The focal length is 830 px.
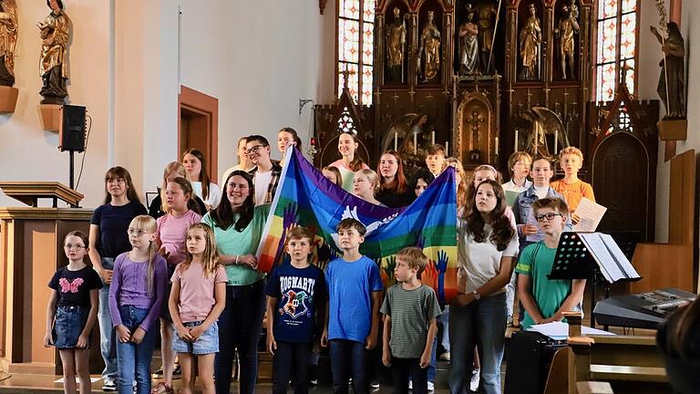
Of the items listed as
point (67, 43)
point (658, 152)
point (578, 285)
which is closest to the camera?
point (578, 285)

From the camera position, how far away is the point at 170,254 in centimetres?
540

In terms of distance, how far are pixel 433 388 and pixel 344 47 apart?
1082cm

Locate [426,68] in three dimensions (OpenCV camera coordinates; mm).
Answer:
(1369, -2304, 14992)

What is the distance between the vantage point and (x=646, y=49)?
1403cm

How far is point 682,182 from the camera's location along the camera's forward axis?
1039 centimetres

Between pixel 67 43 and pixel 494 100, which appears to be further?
pixel 494 100

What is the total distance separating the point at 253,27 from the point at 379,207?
6.51m

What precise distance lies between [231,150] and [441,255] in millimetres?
6034

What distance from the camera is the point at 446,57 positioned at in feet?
49.1

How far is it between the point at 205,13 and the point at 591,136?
7088mm

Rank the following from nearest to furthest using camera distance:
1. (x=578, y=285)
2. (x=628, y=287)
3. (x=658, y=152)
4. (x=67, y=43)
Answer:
(x=578, y=285) → (x=67, y=43) → (x=628, y=287) → (x=658, y=152)

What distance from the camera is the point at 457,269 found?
16.7ft

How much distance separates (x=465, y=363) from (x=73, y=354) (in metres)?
2.49

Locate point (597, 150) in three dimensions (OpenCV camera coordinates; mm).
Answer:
(3977, -740, 13391)

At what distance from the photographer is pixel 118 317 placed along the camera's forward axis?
5074 mm

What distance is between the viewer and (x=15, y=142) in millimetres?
8172

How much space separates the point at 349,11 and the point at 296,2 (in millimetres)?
2233

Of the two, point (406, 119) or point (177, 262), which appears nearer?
point (177, 262)

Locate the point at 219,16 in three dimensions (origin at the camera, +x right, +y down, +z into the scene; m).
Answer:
(-1.58, -2.18, 10.08)

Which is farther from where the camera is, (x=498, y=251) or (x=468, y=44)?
(x=468, y=44)

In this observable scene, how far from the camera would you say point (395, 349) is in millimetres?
4805

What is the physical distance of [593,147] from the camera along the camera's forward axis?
1343 cm
